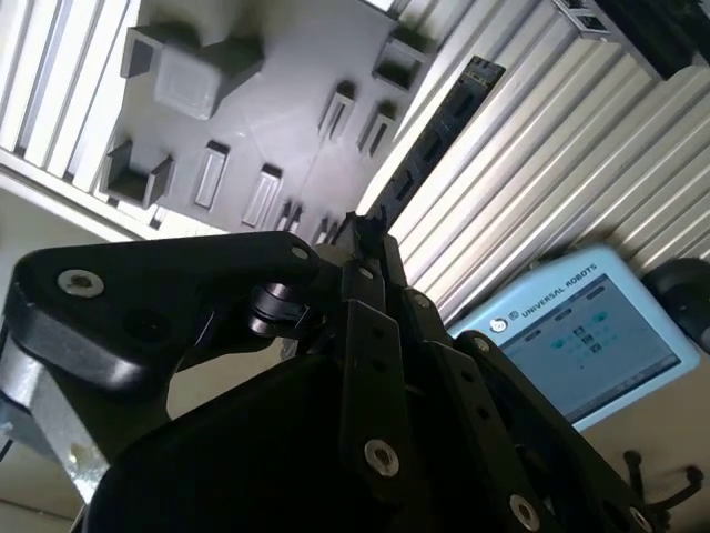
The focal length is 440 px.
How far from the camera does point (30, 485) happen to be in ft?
6.393

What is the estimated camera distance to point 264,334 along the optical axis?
0.345 feet

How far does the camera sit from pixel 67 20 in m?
0.318

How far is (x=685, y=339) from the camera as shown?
0.440m

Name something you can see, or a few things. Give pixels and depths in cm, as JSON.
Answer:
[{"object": "teach pendant", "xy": [577, 334], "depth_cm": 44.1}]

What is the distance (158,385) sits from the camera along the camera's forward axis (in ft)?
0.225

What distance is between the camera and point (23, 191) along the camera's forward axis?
0.386 m

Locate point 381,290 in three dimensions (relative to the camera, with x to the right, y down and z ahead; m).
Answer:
(0.007, 0.007, 0.119)

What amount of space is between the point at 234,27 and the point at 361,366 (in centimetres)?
31.8

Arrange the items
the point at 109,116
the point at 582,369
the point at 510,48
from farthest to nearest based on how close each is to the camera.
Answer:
the point at 582,369, the point at 109,116, the point at 510,48

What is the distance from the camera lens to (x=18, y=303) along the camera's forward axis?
0.065m

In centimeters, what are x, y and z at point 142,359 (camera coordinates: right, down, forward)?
(-3.2, 1.4, 6.5)

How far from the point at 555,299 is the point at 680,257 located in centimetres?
14.2

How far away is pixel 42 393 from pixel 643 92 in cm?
42.7

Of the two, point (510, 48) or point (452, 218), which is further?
point (452, 218)

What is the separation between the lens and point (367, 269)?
125 millimetres

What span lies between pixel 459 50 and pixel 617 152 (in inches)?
6.53

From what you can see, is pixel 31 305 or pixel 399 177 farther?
pixel 399 177
